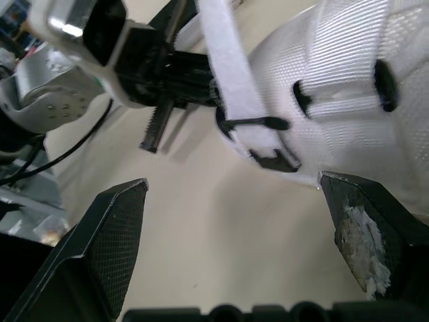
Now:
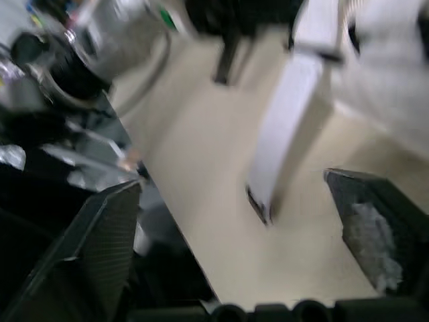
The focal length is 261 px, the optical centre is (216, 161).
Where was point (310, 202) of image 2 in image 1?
[223, 280]
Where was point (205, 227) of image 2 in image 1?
hidden
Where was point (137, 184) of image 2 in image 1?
on the gripper
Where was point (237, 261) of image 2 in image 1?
out of view
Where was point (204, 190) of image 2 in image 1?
hidden
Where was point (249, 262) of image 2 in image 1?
out of view
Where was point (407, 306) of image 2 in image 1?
on the gripper
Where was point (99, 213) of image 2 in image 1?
on the gripper
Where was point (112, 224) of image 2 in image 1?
on the gripper
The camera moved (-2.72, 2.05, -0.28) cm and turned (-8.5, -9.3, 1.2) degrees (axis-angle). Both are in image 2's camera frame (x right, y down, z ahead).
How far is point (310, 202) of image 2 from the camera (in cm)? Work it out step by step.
In image 1: (223, 280)
Lens distortion: small
Without the rotation = (223, 280) rotated by (8.5, 9.3, -1.2) degrees = (267, 237)
Parallax in x = 267 − 310 = -43 px
Pixels from centre = 267 − 216 = 51 px
Depth = (focal length × move right − pixels from centre × move ahead) ÷ parallax = (261 × (-2.72) − 51 × (-0.28)) ÷ (-43) = (-709.92 − (-14.28)) ÷ (-43) = -695.64 ÷ (-43) = 16.2 cm
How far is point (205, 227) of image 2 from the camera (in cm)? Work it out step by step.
In image 1: hidden, so can't triangulate
Estimated depth ≈ 20.4 cm
